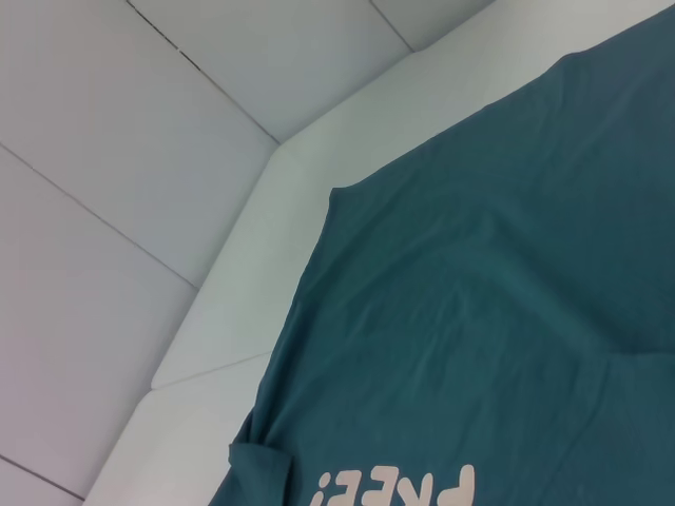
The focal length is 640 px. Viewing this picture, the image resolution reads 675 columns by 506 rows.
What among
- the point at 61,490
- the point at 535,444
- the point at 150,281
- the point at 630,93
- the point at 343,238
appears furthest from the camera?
the point at 150,281

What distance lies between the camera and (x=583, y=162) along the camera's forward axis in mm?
576

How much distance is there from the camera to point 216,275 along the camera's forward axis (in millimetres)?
1220

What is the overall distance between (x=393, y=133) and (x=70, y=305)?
617mm

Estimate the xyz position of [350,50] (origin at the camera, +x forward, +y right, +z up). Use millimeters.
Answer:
(1204, 12, 384)

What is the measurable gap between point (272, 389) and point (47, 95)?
748mm

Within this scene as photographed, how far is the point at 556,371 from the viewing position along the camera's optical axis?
0.448 metres

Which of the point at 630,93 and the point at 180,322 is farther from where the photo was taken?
the point at 180,322

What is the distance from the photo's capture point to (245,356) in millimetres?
890

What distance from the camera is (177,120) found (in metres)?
1.326

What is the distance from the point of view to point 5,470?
974 millimetres

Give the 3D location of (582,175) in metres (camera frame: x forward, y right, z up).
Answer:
(0.566, 0.210, 0.070)

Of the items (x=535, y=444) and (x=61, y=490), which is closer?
(x=535, y=444)

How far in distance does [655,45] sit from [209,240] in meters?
0.928

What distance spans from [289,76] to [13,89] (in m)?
0.503

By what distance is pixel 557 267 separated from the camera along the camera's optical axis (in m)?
0.513

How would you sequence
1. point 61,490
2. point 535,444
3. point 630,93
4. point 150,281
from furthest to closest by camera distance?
1. point 150,281
2. point 61,490
3. point 630,93
4. point 535,444

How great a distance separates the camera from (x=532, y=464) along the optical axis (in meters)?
0.414

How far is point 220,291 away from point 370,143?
1.237 ft

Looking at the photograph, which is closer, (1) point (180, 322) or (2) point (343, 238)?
(2) point (343, 238)

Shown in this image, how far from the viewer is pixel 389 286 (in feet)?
2.280

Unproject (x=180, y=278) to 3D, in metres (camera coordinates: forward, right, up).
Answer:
(1.251, -0.319, -0.047)

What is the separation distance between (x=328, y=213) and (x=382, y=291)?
0.935 feet
